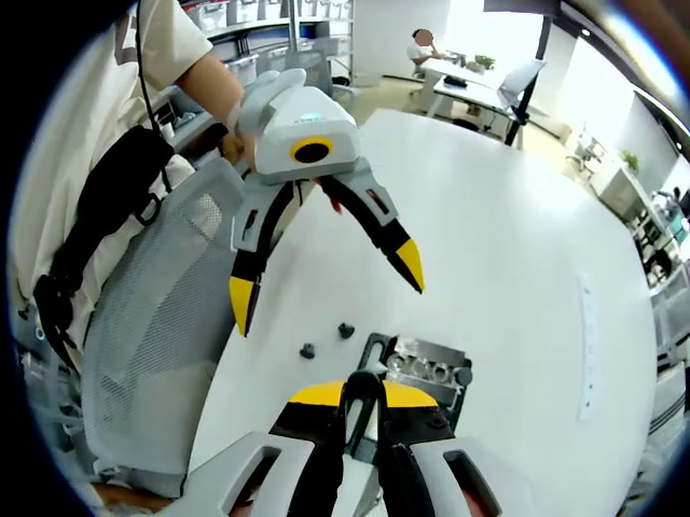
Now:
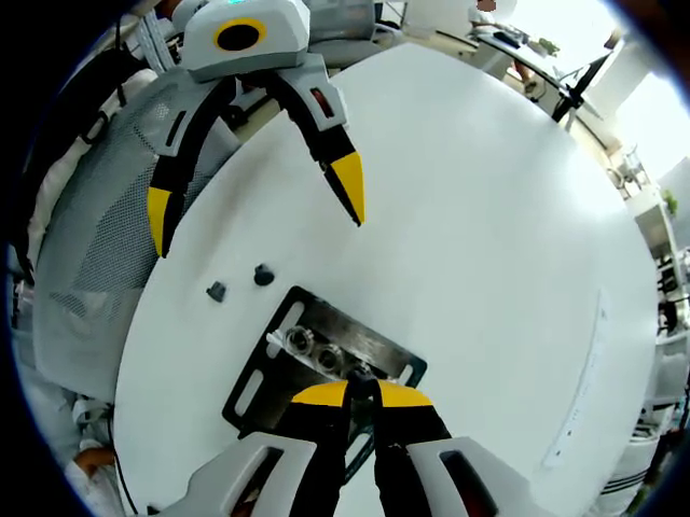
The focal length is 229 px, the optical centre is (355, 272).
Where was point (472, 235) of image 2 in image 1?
[475, 265]
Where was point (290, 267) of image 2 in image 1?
[364, 319]
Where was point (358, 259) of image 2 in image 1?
[408, 302]
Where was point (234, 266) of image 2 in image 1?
[316, 329]
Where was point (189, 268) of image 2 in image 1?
[270, 338]
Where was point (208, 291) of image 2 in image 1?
[301, 352]
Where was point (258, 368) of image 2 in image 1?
[359, 399]
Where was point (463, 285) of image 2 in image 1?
[479, 301]
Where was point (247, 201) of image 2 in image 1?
[309, 277]
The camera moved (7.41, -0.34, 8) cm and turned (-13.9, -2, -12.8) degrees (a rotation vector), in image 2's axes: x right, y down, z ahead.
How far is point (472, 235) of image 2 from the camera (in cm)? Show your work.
In image 1: (475, 265)
Lens distortion: too large to triangulate
Depth by eye: about 22.3 cm
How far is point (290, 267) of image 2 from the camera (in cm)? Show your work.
In image 1: (364, 319)
Lens distortion: small
Without the rotation = (364, 319) rotated by (13.9, 2, 12.8) degrees = (367, 265)
Shift in x = 367 - 290 = 77 px
Pixels from centre = 367 - 355 = 12 px
Depth = (focal length * move right - pixels from centre * move ahead) / shift = (229 * 7.41 - 12 * 8) / 77 = (1696.89 - 96) / 77 = 1600.89 / 77 = 20.8 cm
